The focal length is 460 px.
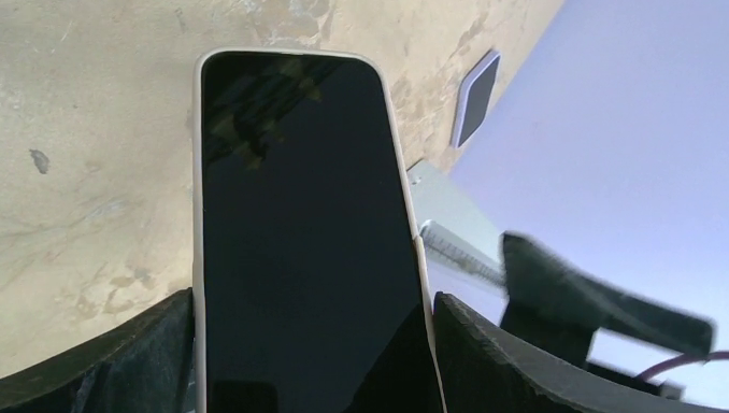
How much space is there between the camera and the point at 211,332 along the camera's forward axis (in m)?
0.130

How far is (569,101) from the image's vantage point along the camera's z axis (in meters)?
0.778

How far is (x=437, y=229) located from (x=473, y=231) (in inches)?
1.80

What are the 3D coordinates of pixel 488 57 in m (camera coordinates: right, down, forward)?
(0.157, -0.189, 0.600)

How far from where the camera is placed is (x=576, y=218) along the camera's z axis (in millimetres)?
758

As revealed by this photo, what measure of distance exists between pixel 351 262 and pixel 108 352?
0.259ft

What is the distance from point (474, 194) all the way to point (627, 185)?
0.760 ft

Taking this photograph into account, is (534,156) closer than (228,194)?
No

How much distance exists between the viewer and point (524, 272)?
0.244 m

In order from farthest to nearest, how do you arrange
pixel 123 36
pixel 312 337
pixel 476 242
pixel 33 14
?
pixel 476 242, pixel 123 36, pixel 33 14, pixel 312 337

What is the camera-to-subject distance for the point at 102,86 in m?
0.202

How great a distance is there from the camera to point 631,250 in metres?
0.730

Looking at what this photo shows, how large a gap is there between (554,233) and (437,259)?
26.6cm

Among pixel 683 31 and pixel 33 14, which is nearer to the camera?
pixel 33 14

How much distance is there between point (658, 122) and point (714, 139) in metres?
0.077

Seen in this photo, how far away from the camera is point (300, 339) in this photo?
137 millimetres

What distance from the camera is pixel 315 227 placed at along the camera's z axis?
0.152 meters

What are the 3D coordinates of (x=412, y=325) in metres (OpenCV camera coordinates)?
(0.015, 0.038, 0.147)

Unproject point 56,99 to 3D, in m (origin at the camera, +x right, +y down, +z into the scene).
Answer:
(-0.130, -0.045, 0.188)

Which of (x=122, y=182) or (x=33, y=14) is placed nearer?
(x=33, y=14)

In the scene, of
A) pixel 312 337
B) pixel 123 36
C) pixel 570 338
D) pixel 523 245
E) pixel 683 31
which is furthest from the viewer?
pixel 683 31

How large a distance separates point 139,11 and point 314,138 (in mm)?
105

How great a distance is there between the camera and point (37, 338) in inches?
9.99
